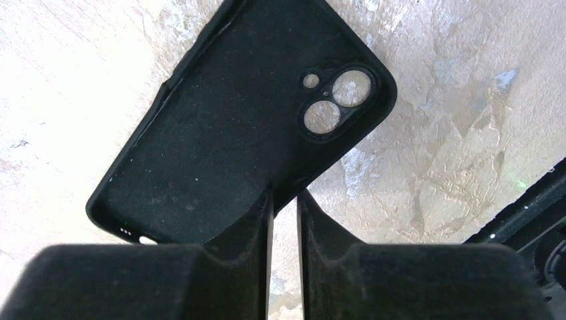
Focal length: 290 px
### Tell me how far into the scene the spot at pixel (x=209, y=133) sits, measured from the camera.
13.3 cm

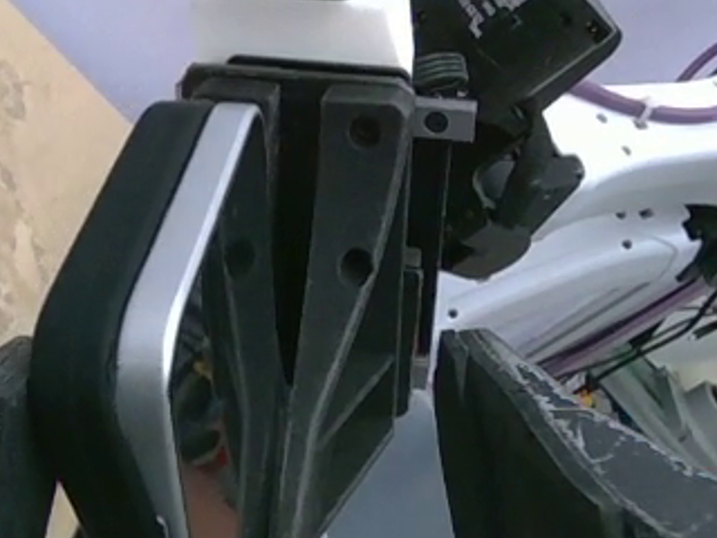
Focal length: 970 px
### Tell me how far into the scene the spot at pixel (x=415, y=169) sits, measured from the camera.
26.2 cm

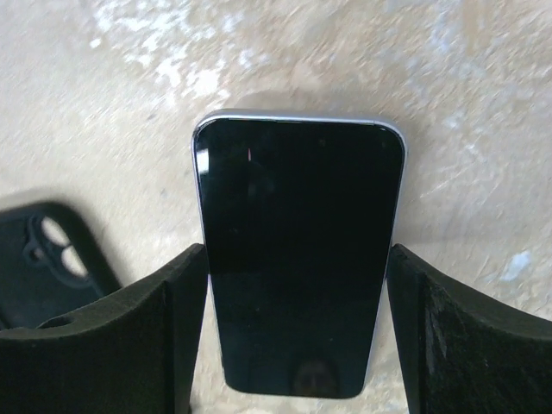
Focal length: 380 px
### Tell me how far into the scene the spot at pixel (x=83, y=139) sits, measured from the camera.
15.7 cm

